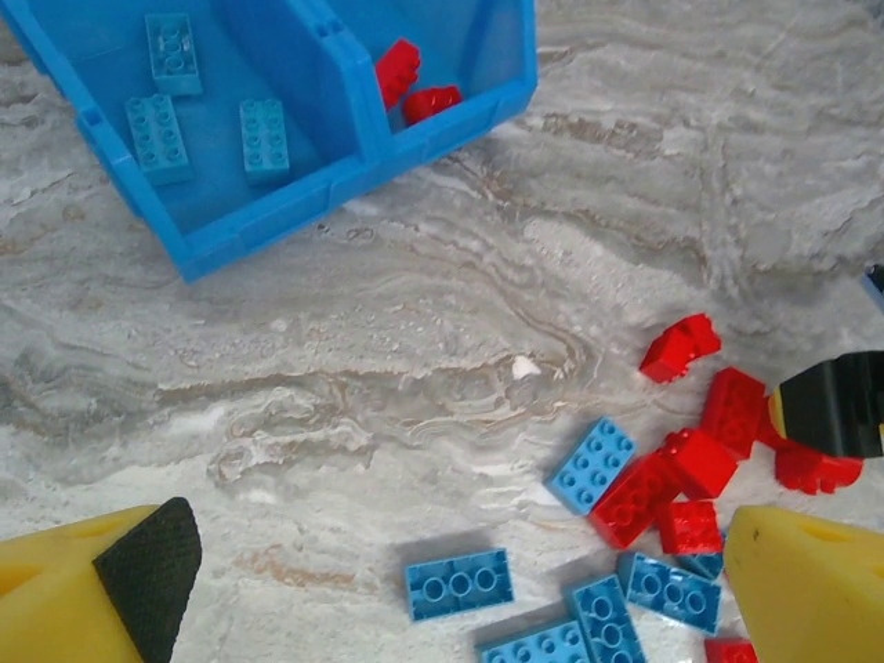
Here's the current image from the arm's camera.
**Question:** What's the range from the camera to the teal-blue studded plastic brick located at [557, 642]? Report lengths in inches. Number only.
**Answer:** 12.8

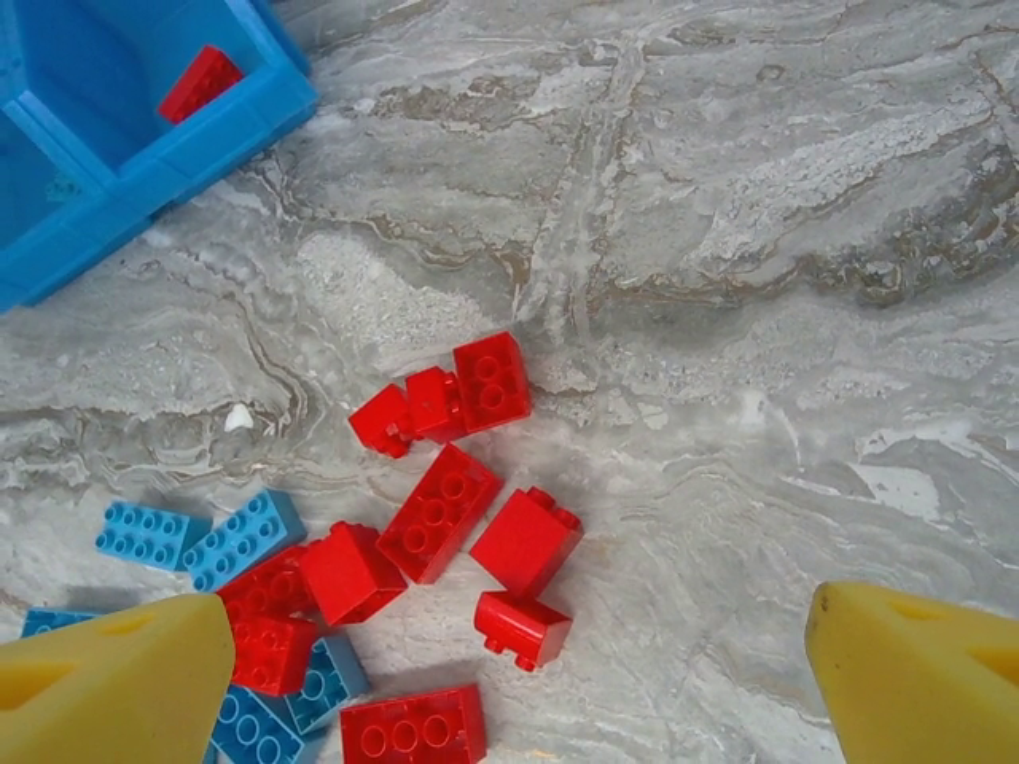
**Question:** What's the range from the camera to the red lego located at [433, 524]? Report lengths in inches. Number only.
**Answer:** 12.1

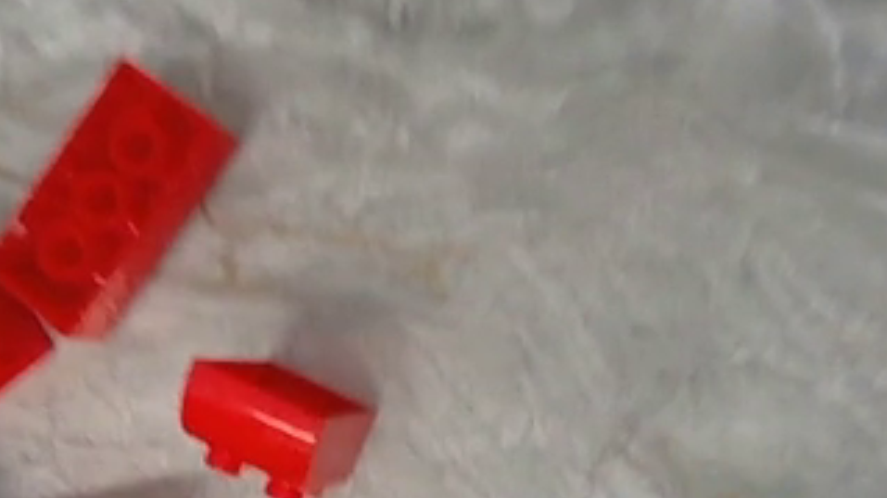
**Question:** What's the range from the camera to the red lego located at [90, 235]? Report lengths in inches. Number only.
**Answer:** 10.6

